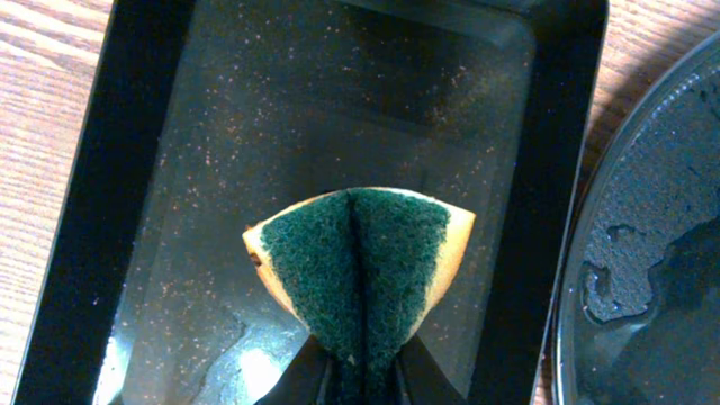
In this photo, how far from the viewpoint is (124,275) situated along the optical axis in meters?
0.164

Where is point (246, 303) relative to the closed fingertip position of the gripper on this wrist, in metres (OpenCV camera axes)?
(-0.054, 0.013, 0.076)

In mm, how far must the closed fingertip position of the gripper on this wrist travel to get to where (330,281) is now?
26

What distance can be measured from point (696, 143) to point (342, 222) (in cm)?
21.8

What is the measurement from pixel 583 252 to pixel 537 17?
4.63 inches

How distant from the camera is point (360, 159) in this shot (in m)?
0.178

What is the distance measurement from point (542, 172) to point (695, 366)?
0.461ft

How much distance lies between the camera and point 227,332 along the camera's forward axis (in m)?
0.170

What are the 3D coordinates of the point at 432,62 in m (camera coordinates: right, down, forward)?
(0.035, -0.071, 0.183)

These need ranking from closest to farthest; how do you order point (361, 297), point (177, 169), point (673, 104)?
1. point (361, 297)
2. point (177, 169)
3. point (673, 104)

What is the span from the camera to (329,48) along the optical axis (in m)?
0.179

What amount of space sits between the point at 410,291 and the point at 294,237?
28 mm

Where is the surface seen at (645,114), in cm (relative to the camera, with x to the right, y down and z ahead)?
(14.2, -4.5, 18.2)

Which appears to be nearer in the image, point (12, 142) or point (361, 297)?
point (361, 297)

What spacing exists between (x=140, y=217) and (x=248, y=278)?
0.184 ft

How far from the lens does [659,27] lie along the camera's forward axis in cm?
19.7

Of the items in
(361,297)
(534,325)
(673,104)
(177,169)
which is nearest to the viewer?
(361,297)

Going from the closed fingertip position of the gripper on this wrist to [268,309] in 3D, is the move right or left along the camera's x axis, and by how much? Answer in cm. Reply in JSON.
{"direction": "left", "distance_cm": 4.4}

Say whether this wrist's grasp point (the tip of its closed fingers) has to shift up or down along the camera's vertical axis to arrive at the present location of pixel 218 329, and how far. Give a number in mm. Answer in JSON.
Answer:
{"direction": "down", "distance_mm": 25}

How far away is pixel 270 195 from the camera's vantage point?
0.570ft

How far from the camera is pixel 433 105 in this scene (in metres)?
0.183

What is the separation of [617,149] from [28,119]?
0.277 m

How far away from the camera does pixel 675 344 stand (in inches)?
7.50

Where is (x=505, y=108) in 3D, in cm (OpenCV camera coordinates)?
(7.3, -4.8, 18.6)

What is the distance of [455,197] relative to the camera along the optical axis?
0.182m

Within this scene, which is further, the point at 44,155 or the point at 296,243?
the point at 44,155

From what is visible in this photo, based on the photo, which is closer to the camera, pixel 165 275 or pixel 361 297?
pixel 361 297
